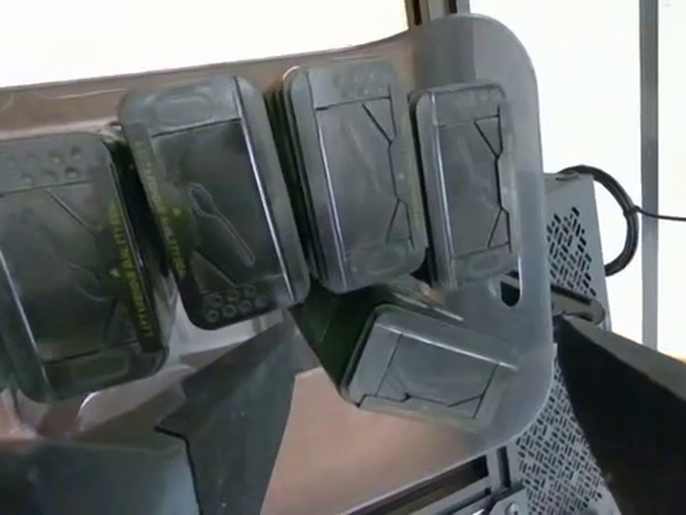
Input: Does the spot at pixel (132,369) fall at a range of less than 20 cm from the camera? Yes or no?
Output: Yes
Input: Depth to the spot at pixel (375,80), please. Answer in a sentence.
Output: As far as I can tell, the spot at pixel (375,80) is 11.1 cm from the camera.
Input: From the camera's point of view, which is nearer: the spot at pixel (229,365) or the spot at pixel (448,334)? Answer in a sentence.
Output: When the spot at pixel (229,365) and the spot at pixel (448,334) are compared by distance to the camera, the closer is the spot at pixel (229,365).
